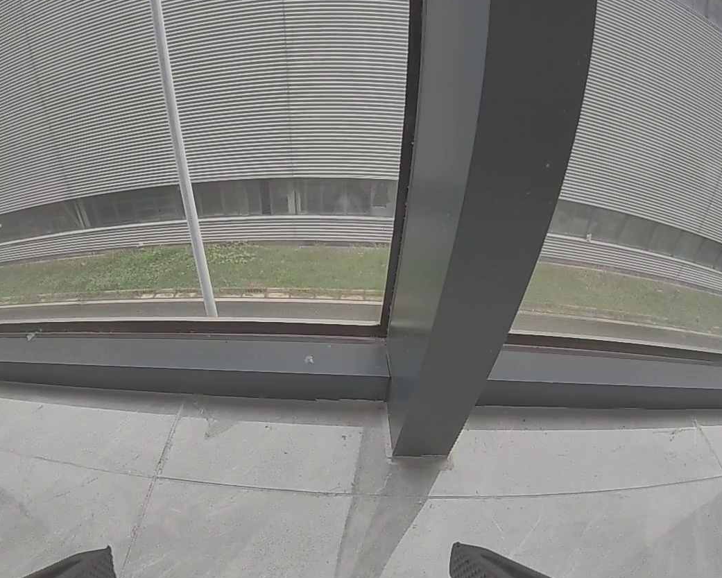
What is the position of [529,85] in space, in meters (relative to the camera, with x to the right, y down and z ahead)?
(0.098, -0.116, 0.195)

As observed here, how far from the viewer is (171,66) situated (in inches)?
12.18

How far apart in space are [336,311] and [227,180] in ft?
0.690

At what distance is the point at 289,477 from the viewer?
1.102ft

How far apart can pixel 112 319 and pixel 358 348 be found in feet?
1.186

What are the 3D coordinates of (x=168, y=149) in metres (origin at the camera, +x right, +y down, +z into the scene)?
(-0.198, -0.160, 0.352)

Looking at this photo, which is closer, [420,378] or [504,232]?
[504,232]

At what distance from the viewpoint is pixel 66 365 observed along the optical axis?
378 millimetres

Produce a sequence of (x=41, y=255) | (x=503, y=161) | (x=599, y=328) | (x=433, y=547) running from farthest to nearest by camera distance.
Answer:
(x=599, y=328), (x=41, y=255), (x=433, y=547), (x=503, y=161)

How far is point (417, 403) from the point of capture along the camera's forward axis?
329mm

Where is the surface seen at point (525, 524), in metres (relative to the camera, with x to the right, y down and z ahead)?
(0.184, 0.229, 0.317)

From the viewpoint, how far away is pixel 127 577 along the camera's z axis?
213mm

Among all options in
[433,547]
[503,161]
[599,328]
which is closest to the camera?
[503,161]

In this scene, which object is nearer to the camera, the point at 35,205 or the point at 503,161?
the point at 503,161

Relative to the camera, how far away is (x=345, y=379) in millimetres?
416

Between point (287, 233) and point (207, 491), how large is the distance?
30.1 cm

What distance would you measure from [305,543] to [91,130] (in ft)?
1.614

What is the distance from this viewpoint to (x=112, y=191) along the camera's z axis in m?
0.365

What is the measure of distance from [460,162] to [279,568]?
355 millimetres

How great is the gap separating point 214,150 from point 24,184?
0.263 metres

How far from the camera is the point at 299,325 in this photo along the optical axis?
47.0cm

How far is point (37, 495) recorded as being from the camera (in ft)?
0.829

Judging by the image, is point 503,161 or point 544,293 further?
point 544,293
